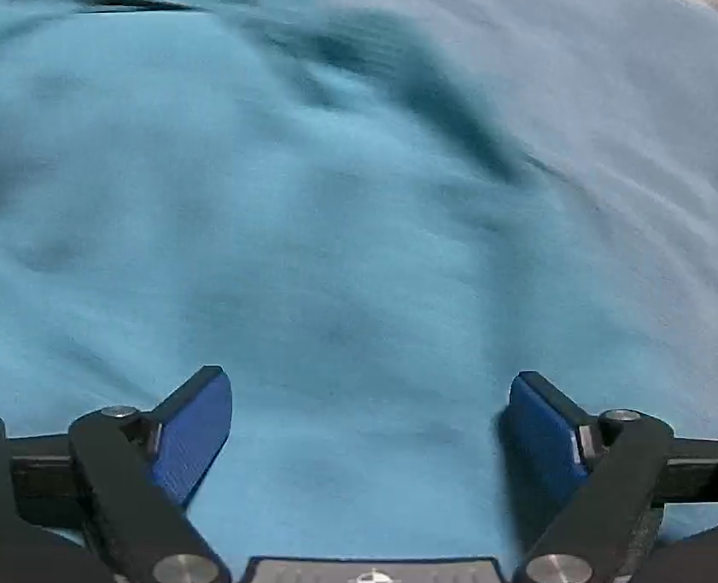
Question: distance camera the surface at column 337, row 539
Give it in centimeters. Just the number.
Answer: 13.7

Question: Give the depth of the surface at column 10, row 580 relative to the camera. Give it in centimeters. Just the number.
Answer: 5.3

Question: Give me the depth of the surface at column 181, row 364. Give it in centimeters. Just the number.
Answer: 16.8

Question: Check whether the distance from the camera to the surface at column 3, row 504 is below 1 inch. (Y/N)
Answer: N

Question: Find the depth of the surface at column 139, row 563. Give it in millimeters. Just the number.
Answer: 62

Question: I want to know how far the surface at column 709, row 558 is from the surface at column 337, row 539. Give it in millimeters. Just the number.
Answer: 94

